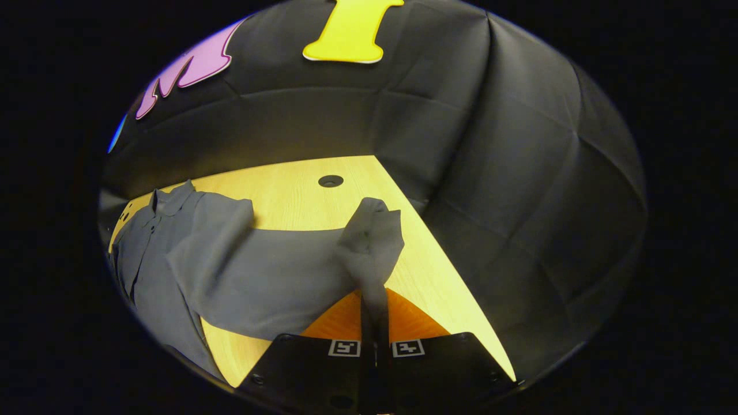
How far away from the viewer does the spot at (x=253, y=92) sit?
about 24.4 centimetres
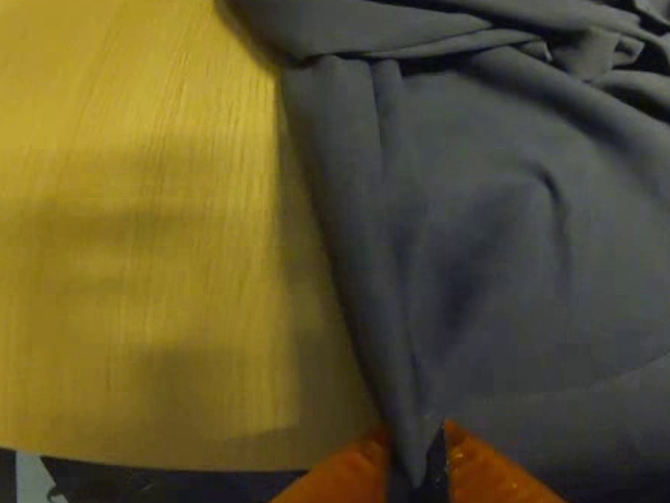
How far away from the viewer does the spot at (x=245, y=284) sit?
about 19.0 centimetres
